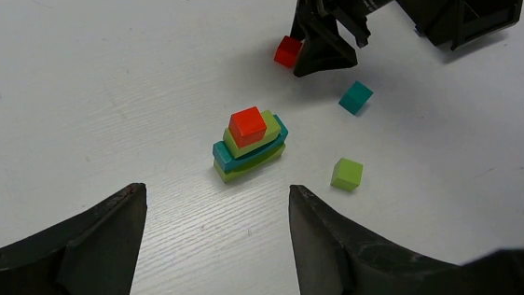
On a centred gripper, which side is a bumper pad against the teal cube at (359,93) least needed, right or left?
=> Left
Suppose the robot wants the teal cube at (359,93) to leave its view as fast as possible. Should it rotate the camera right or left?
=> Left
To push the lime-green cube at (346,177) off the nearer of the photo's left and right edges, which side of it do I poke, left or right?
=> Left
